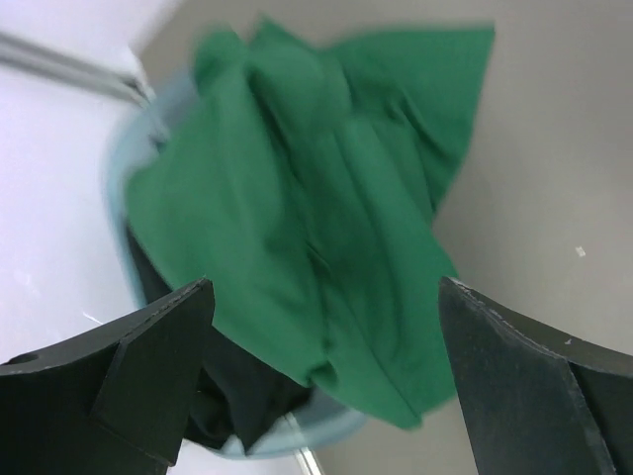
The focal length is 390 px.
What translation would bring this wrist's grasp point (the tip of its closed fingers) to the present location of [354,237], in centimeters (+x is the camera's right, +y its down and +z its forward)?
(2.2, -2.0, 12.2)

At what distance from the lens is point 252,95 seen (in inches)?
10.56

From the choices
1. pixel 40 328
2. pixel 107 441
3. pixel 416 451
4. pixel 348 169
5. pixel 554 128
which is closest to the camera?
pixel 107 441

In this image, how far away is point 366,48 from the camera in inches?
13.94

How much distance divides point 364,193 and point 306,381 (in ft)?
0.447

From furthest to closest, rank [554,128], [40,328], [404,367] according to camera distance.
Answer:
[40,328] > [554,128] > [404,367]

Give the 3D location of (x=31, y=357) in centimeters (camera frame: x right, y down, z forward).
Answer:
(-5.8, 2.4, 7.6)

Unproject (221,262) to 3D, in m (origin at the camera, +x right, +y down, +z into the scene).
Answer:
(-0.073, 0.018, 0.281)

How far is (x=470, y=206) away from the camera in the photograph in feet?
1.084

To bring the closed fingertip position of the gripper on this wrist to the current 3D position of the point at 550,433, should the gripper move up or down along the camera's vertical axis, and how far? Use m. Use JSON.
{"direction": "down", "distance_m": 0.019}

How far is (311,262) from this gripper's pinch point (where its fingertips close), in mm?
136

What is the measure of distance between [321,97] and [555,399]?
258 millimetres

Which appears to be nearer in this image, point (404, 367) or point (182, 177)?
point (404, 367)

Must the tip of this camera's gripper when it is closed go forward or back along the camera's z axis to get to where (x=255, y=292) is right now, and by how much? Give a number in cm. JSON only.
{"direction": "forward", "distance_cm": 11.2}

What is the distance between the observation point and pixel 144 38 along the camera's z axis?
0.506 meters

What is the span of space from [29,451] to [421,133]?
1.087ft

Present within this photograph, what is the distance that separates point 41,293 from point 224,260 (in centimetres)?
19.6

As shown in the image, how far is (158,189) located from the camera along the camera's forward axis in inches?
12.43

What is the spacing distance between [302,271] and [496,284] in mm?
170

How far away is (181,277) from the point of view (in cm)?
30.2

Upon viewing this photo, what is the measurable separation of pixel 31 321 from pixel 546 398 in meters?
0.389

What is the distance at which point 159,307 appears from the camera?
112 millimetres

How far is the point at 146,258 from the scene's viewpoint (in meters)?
0.364

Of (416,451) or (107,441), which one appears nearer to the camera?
(107,441)

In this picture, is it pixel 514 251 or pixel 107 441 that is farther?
pixel 514 251

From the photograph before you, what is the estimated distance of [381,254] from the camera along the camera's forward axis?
0.258 metres

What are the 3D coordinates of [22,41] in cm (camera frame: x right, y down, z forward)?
(-33.6, -22.1, 43.0)
